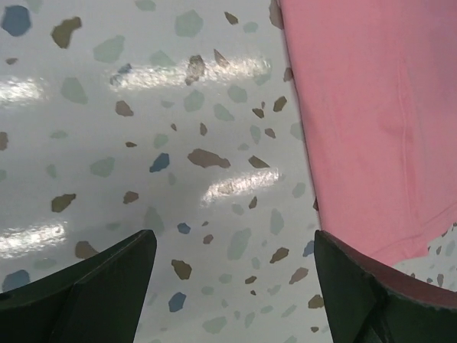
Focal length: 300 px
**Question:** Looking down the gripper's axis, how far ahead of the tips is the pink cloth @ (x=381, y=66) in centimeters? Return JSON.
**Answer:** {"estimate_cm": 17.2}

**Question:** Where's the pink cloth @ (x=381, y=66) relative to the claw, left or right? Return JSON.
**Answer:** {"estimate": "right"}

